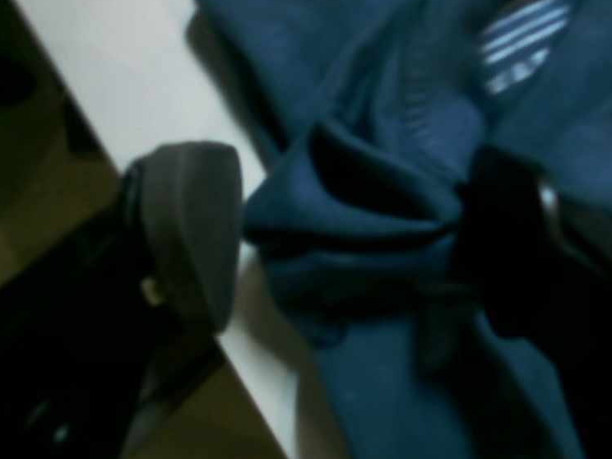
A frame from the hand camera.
As far as I can tell, the spot at pixel (x=311, y=0) is fourteen centimetres from the camera.
The segment joining the spot at pixel (x=231, y=25) and the spot at pixel (x=164, y=224) has a length of nine centimetres.
Of the two, the spot at pixel (x=172, y=201) and the spot at pixel (x=181, y=38), the one nearest the camera is the spot at pixel (x=172, y=201).
As far as I can tell, the spot at pixel (x=192, y=251) is eight centimetres from the camera.
From where the picture was taken, the spot at pixel (x=392, y=438) is about twelve centimetres away.
Along the camera's viewing axis, the spot at pixel (x=164, y=224) is eight centimetres out.
From the viewpoint of this photo, the spot at pixel (x=231, y=25) is fourteen centimetres away.
The 3D distance between the spot at pixel (x=192, y=251) and the spot at pixel (x=392, y=438) comes to eight centimetres.
